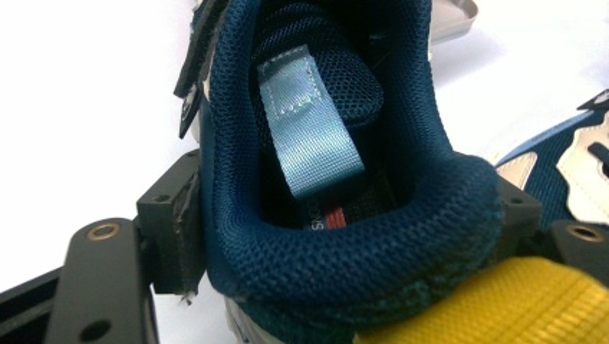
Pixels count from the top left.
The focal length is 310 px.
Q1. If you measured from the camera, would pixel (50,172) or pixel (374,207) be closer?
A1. Pixel (374,207).

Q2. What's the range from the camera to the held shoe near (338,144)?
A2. 7.9 cm.

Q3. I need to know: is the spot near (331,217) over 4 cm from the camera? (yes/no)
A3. Yes.

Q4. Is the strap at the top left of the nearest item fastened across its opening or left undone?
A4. The strap is undone and hangs off to the side.

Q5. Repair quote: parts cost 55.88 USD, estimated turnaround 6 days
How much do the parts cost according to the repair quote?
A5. 55.88 USD

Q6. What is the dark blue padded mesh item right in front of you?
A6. a shoe

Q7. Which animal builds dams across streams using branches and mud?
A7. the beaver

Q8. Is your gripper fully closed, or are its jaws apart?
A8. open, with its jaws apart around something

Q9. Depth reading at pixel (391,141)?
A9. 8.7 cm.

